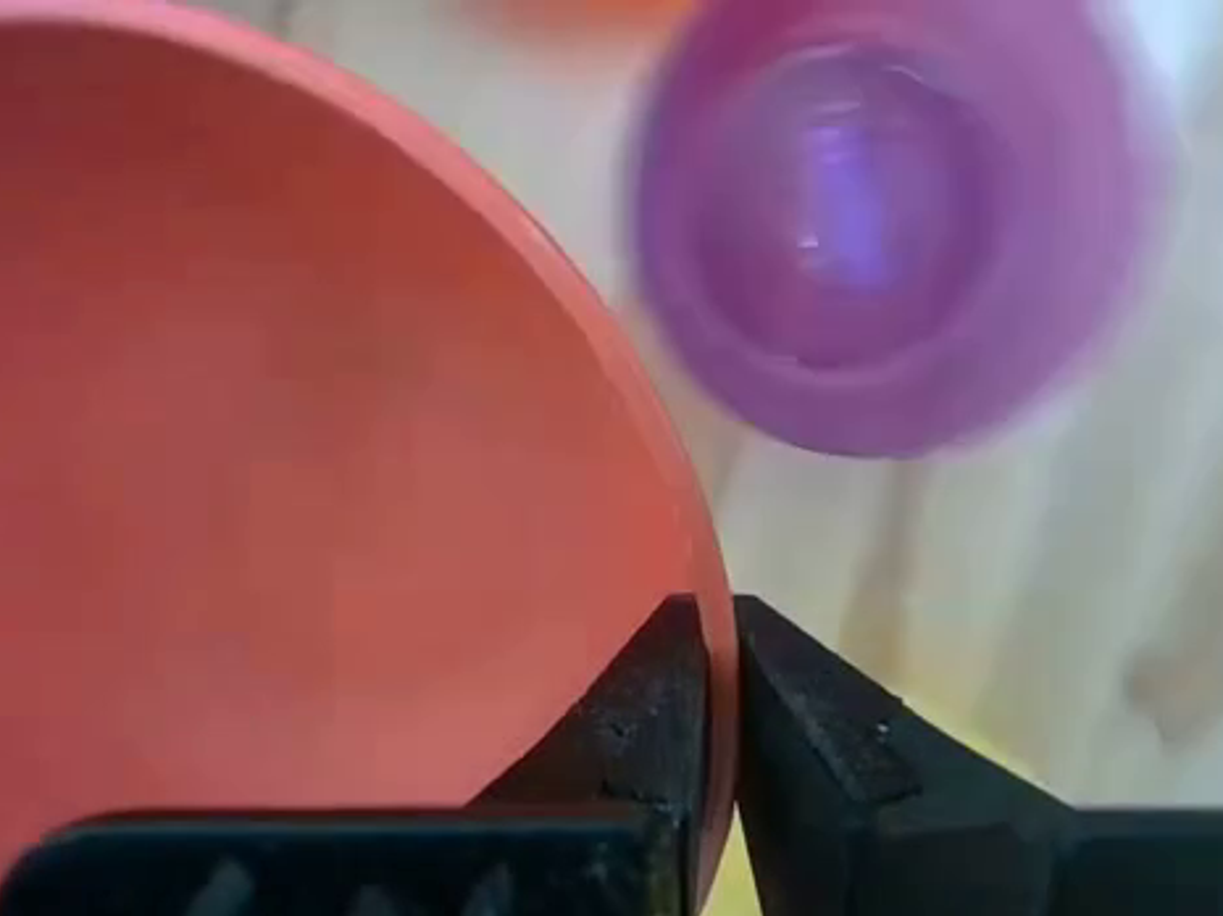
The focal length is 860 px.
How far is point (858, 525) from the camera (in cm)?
25.4
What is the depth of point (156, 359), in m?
0.12
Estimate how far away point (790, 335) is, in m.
0.24
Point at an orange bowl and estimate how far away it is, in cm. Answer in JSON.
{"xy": [245, 504], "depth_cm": 13.1}
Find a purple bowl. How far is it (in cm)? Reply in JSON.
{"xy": [895, 182], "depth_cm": 23.2}
